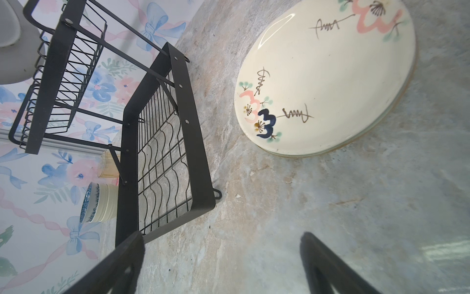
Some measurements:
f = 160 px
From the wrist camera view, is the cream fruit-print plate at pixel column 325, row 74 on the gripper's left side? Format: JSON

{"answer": false}

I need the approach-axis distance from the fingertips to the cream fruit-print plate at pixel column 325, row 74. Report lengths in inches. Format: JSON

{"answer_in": 6.0}

